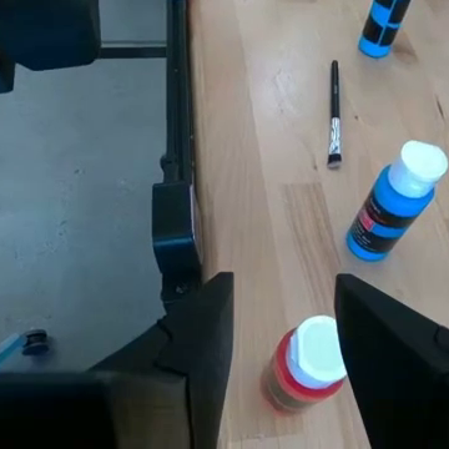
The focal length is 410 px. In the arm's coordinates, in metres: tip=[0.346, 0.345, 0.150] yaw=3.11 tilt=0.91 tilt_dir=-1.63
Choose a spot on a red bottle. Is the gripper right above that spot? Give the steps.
Red bottle: at (304, 366)
Spot straight below the gripper: (263, 381)
Offset right in the picture ≈ 0.013 m
Offset up in the picture ≈ -0.006 m (measured in the arm's xy plane; from this camera angle, the point appears above the landing spot)
Picture right, in the arm's axes = (cos(yaw), sin(yaw)) = (cos(3.11), sin(3.11)) = (-1.000, 0.032)
Picture up, in the arm's axes = (-sin(yaw), cos(yaw)) = (-0.032, -1.000)
Move = offset right · picture right + offset up · picture up = 0.013 · (-1.000, 0.032) + (-0.006) · (-0.032, -1.000) = (-0.013, 0.006) m
New position = tip + move = (0.346, 0.345) + (-0.013, 0.006) = (0.333, 0.351) m
Length of the move = √((-0.013)² + 0.006²) = 0.014 m
Lined up (within 0.02 m)? 0.014 < 0.02, so yes
